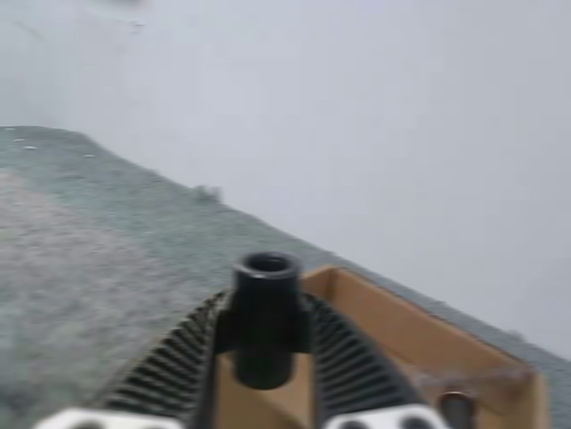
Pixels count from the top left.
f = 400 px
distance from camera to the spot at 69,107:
67.1 cm
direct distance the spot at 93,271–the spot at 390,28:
36.1 cm
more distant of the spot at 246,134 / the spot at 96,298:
the spot at 246,134
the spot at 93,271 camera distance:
30.7 cm
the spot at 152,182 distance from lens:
55.4 cm
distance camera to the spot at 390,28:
41.5 cm
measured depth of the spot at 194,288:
32.3 cm
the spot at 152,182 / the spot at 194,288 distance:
27.8 cm
